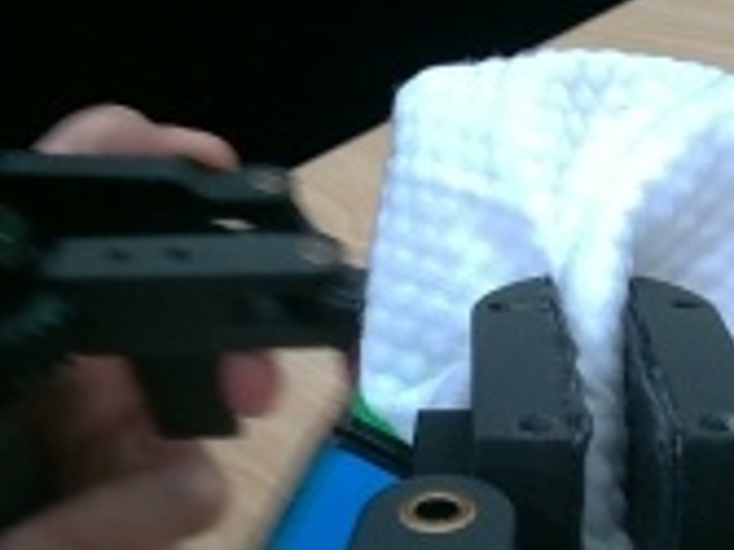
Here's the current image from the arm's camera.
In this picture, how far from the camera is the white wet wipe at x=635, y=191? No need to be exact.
10 centimetres

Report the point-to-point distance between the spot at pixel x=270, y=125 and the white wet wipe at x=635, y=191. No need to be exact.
111 centimetres

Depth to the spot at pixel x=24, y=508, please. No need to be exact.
19 centimetres

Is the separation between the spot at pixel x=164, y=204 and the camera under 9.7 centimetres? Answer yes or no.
no

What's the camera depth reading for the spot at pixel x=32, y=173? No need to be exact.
18 centimetres

